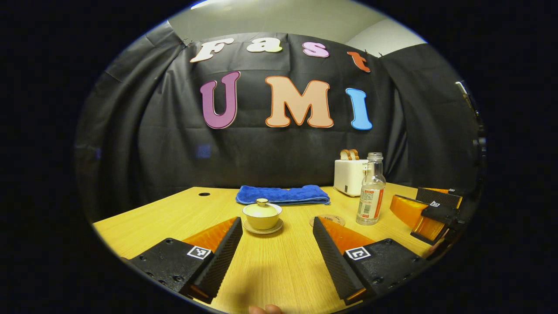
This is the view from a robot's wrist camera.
1. how far apart the surface at x=276, y=213 and the surface at x=221, y=226
[a] 5 centimeters [b] 9 centimeters [c] 16 centimeters [d] 29 centimeters
c
2. For this photo, is the surface at x=219, y=168 or the surface at x=276, y=213 closer to the camera?
[a] the surface at x=276, y=213 [b] the surface at x=219, y=168
a
3. Is the surface at x=286, y=225 more remote from the camera than the surface at x=316, y=68?
[a] Yes [b] No
b
4. I'd like to know which is nearer the camera: the surface at x=221, y=226 or the surface at x=267, y=72.
[a] the surface at x=221, y=226 [b] the surface at x=267, y=72
a
5. For this image, determine the depth of the surface at x=286, y=256.
[a] 40 centimeters [b] 18 centimeters [c] 27 centimeters
b
